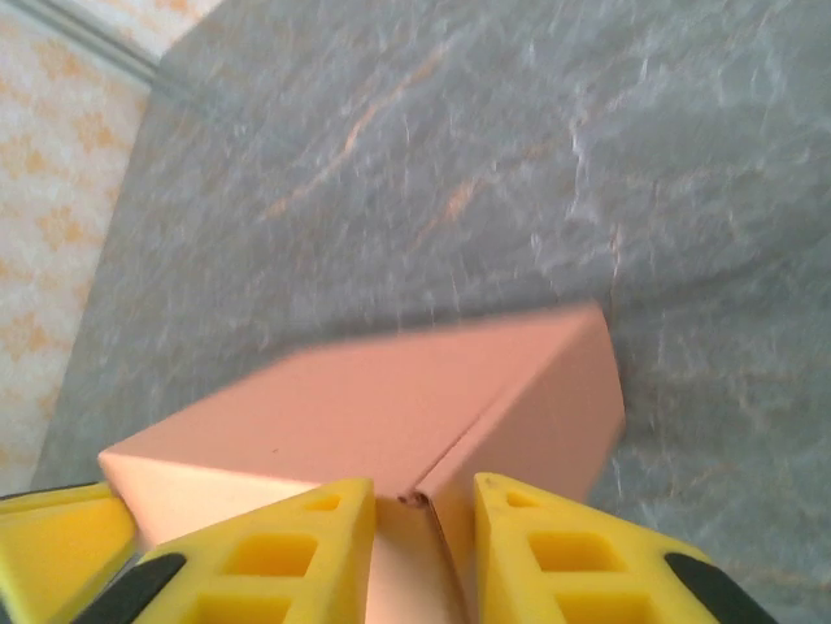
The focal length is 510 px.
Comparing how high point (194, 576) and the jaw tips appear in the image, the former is lower.
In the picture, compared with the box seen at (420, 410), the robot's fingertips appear lower.
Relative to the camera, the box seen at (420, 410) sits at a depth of 4.9 inches.
